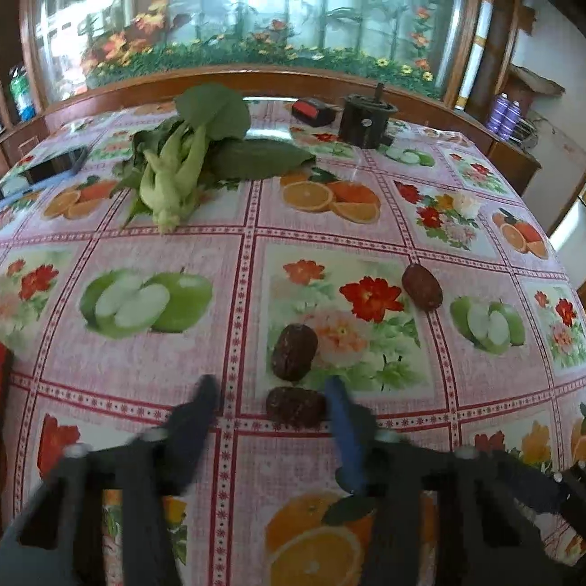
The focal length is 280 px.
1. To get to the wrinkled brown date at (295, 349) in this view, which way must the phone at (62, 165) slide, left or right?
right
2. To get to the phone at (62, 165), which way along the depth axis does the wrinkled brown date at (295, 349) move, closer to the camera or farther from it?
farther
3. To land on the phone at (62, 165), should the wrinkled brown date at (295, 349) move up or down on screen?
up
